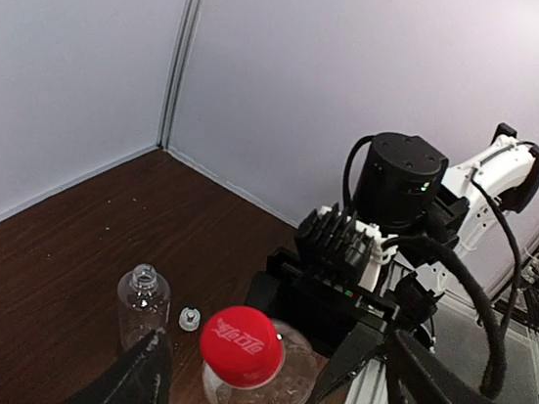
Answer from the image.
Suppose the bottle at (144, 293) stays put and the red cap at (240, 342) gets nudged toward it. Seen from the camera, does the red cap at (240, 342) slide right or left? Left
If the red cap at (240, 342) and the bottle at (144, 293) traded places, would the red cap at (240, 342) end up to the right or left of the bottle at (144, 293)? Left
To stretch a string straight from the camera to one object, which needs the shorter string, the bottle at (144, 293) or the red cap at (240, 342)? The red cap
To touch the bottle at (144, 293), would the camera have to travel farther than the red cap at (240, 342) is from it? Yes
